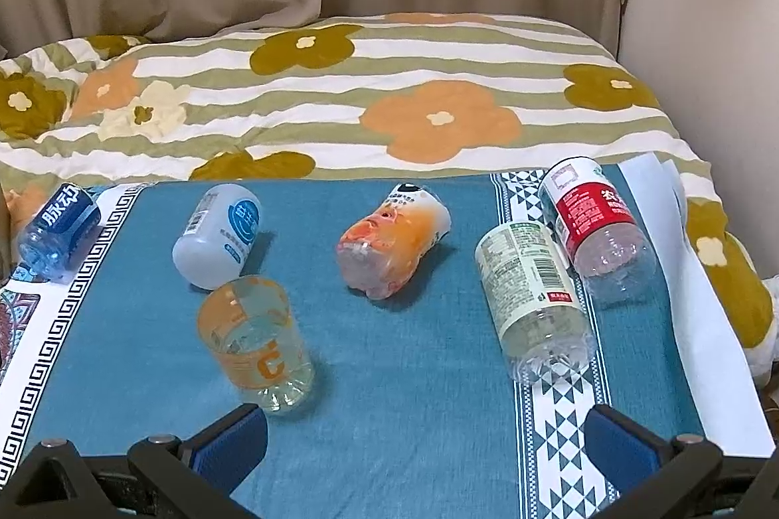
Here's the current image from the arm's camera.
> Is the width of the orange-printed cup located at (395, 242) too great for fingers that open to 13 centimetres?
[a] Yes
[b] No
[b]
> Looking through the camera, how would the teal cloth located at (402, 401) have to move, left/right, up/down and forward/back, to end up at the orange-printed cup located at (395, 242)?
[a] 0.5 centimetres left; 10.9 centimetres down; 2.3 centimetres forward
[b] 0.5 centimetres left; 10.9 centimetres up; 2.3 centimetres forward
[b]
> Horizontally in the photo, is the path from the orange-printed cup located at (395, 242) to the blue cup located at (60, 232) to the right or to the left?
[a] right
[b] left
[b]
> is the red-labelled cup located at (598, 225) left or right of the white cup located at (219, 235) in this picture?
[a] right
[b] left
[a]
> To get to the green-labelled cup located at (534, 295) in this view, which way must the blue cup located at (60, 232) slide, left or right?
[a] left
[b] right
[b]
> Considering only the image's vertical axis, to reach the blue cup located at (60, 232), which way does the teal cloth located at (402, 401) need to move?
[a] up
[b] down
[a]
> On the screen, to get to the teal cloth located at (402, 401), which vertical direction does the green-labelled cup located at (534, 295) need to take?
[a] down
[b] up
[a]
